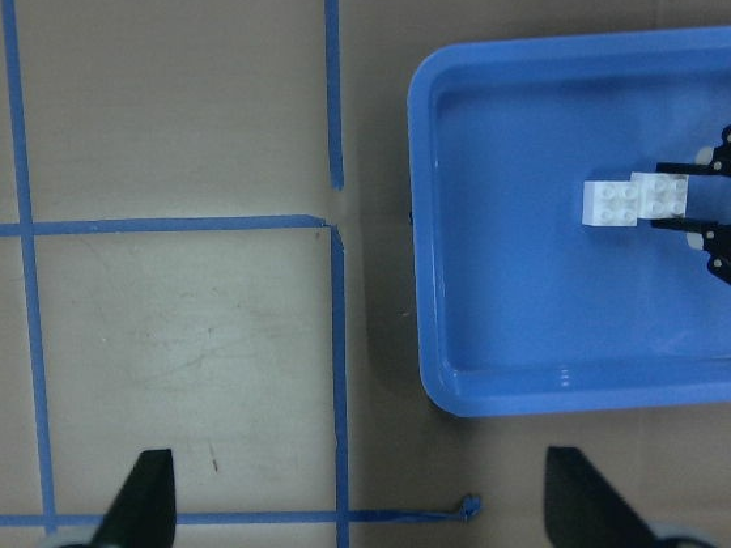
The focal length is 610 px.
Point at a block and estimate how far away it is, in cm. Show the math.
Location: (610, 202)
Edges: (610, 182), (610, 225)
Size in the image = 225 - 182 = 43 px
True size ~ 3.1 cm
Depth = focal length * true size / size in the image = 610 * 3.1 / 43 = 44.0 cm
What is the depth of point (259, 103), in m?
0.457
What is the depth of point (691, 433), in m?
0.479
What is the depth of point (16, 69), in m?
0.458
